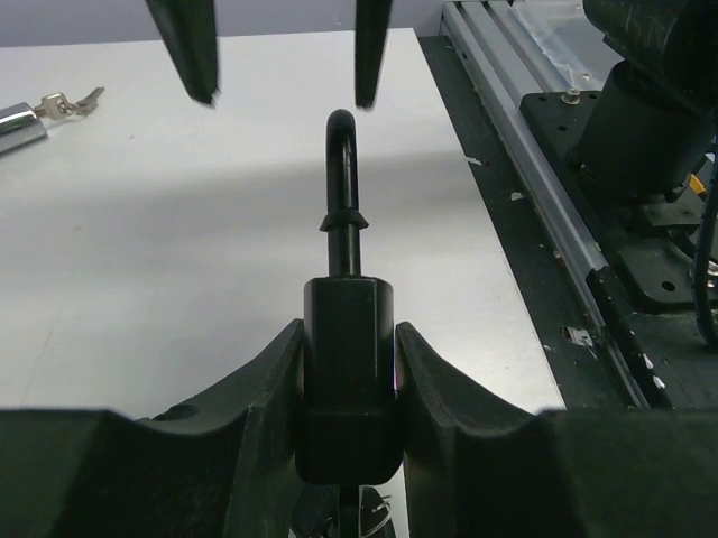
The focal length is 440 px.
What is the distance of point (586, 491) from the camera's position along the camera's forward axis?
0.033 metres

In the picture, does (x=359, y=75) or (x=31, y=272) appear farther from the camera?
(x=31, y=272)

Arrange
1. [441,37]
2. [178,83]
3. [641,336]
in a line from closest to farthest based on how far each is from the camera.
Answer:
[641,336], [178,83], [441,37]

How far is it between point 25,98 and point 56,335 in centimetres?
26.1

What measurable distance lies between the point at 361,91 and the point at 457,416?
0.267ft

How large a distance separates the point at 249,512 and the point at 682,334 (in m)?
0.220

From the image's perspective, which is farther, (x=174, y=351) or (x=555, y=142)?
(x=555, y=142)

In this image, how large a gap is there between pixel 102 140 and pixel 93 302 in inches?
6.08

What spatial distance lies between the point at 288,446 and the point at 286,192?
0.200m

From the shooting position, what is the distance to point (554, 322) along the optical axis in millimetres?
235

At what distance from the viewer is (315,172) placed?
292mm

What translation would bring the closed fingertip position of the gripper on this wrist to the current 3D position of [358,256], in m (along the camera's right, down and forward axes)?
(0.003, -0.024, -0.028)

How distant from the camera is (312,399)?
10.2 centimetres

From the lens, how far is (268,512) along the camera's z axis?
0.084 meters

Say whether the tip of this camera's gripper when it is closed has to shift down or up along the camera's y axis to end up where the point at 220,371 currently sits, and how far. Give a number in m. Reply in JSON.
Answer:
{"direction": "down", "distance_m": 0.026}

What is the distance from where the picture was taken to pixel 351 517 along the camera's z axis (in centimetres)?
10.4

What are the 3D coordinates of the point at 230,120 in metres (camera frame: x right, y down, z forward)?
(-0.100, -0.119, 0.332)

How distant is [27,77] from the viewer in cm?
37.9

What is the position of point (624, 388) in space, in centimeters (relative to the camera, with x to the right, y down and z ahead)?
(12.7, 5.5, 20.9)

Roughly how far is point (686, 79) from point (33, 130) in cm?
39.6

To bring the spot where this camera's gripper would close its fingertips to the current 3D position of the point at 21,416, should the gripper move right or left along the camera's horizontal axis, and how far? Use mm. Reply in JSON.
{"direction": "left", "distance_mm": 24}

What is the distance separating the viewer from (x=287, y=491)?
0.352 feet

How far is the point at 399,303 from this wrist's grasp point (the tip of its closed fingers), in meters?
0.078

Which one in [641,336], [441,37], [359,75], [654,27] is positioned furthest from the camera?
[441,37]

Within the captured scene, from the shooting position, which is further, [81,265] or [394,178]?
[394,178]

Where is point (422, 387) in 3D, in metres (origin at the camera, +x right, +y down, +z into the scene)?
(0.013, 0.023, 0.091)

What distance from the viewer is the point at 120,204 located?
0.273 m
